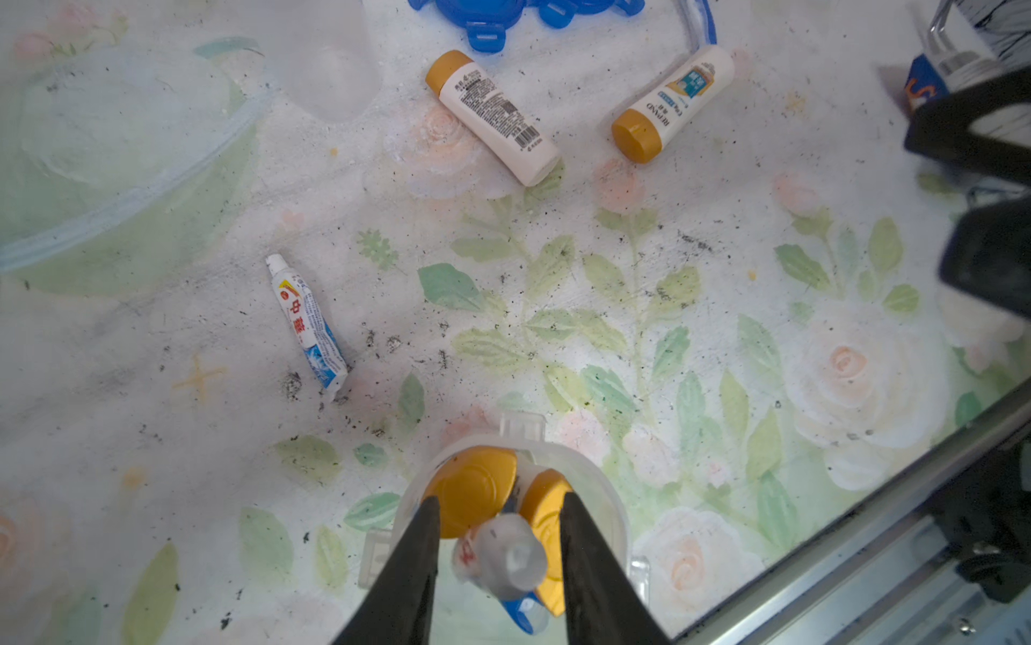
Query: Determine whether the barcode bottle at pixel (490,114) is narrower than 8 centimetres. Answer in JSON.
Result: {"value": true}
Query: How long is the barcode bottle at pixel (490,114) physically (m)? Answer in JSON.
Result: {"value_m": 0.124}
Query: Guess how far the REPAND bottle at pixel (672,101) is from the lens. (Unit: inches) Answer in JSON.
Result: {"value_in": 11.5}
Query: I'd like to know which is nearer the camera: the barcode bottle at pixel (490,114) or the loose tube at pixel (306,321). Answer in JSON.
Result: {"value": "loose tube"}
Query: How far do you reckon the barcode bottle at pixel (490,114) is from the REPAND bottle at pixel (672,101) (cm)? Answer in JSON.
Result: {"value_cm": 14.9}
